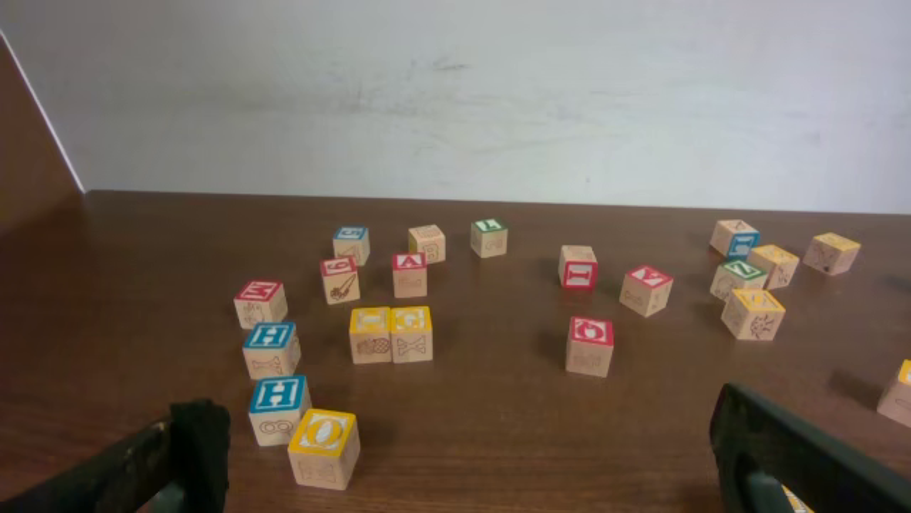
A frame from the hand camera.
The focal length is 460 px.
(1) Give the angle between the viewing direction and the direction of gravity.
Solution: 61°.
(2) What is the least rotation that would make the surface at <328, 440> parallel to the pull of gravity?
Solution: 87°.
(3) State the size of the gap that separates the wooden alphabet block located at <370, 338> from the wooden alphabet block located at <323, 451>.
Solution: 7.7 cm.
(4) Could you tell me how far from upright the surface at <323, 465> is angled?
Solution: 0°.
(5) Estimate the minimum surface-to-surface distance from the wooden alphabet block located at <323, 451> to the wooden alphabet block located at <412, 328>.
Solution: 8.1 cm.
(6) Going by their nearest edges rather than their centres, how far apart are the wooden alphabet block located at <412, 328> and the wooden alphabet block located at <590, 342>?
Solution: 10.2 cm.
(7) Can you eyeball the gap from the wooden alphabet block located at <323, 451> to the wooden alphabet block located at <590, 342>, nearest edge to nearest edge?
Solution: 16.3 cm.
